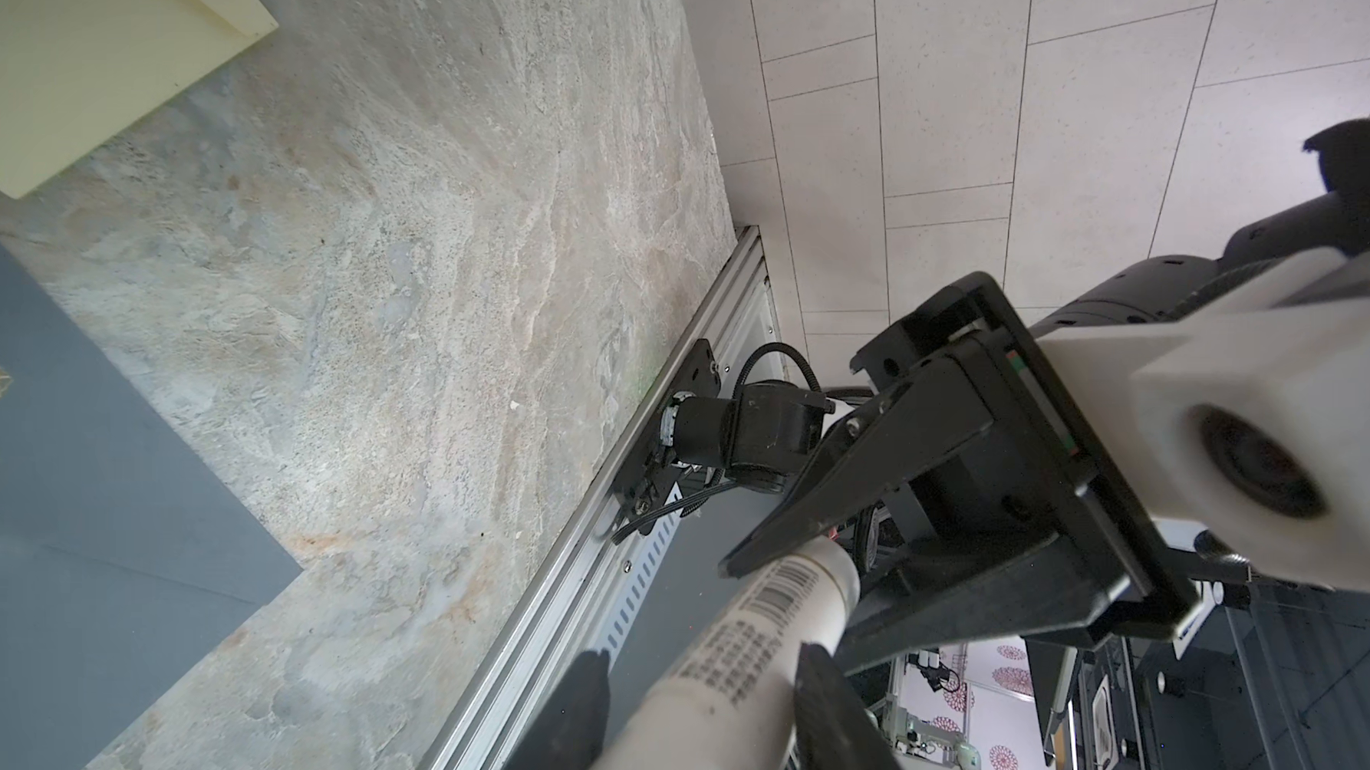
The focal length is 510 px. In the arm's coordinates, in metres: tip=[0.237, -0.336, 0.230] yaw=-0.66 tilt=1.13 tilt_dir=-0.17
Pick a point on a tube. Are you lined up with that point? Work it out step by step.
Tube: pixel (749, 649)
Going straight down, the gripper lands at: (689, 679)
Gap right in the picture ≈ 0.006 m
Gap up in the picture ≈ 0.005 m
Picture right, in the arm's axes = (cos(yaw), sin(yaw)) = (cos(-0.66), sin(-0.66)) = (0.790, -0.613)
Picture up, in the arm's axes = (-sin(yaw), cos(yaw)) = (0.613, 0.790)
Move = gap right × picture right + gap up × picture up = 0.006 × (0.790, -0.613) + 0.005 × (0.613, 0.790) = (0.008, 0.000) m
New position = tip + move = (0.237, -0.336) + (0.008, 0.000) = (0.245, -0.336) m
Length of the move = √(0.008² + 0.000²) = 0.008 m
Lined up (within 0.02 m)? 0.008 < 0.02, so yes
